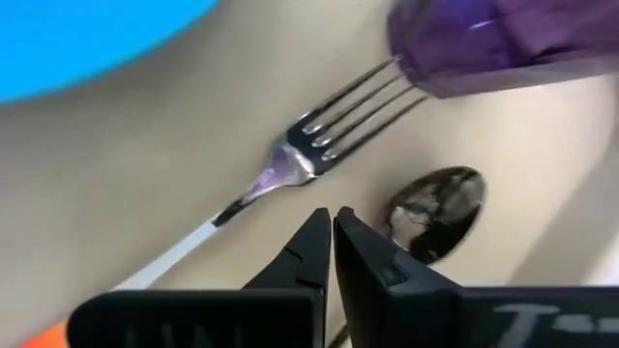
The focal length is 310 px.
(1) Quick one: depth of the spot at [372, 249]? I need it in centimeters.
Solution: 7.4
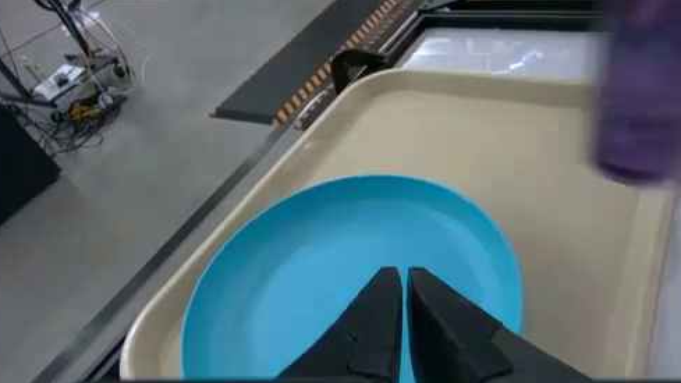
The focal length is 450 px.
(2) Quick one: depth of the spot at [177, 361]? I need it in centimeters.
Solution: 36.7
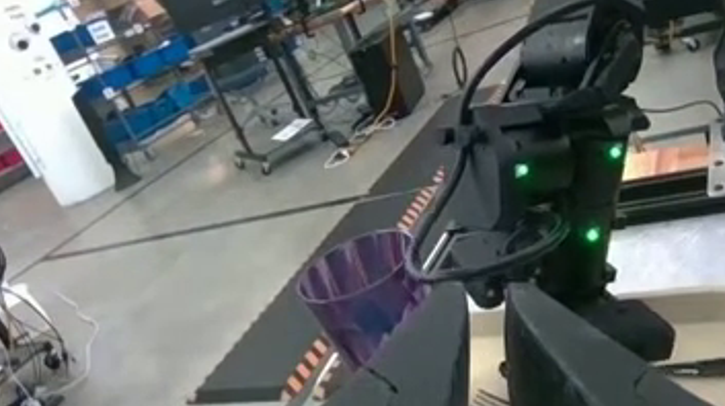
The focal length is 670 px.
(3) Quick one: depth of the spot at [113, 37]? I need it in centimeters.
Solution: 558.3
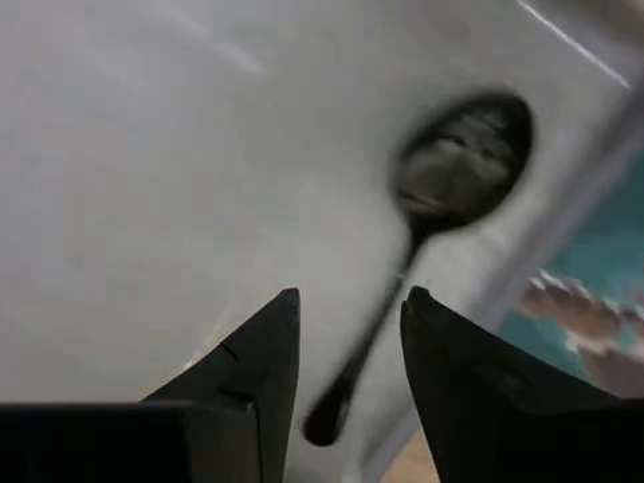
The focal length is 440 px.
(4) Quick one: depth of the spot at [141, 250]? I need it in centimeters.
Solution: 17.7
